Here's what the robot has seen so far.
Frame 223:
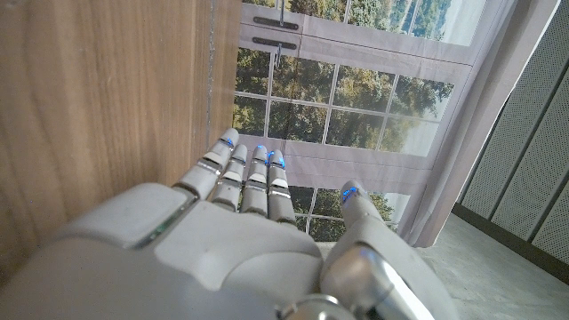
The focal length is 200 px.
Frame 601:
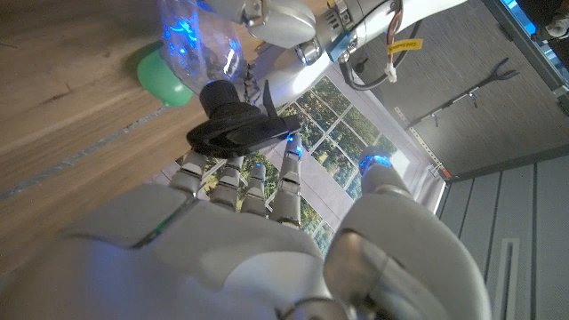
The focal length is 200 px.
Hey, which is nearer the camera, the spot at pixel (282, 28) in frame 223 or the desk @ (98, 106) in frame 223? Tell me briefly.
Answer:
That would be the desk @ (98, 106) in frame 223.
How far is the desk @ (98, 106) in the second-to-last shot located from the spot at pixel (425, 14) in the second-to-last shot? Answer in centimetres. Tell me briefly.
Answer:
It's about 76.7 centimetres.
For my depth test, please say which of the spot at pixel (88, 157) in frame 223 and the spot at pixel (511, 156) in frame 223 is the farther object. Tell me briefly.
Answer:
the spot at pixel (511, 156) in frame 223
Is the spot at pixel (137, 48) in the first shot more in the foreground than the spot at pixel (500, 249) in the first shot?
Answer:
yep
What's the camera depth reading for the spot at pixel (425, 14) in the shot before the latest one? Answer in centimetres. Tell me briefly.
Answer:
It's roughly 56.6 centimetres from the lens.
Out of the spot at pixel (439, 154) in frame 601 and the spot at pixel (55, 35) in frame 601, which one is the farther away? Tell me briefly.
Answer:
The spot at pixel (439, 154) in frame 601 lies farther out.
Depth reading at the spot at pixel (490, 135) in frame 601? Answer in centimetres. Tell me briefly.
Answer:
Its depth is about 167.5 centimetres.
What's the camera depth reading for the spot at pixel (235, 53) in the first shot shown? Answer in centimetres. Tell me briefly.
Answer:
Roughly 51.7 centimetres from the viewpoint.
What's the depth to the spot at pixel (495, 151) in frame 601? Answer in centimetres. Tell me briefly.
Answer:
Looks like 171.1 centimetres.
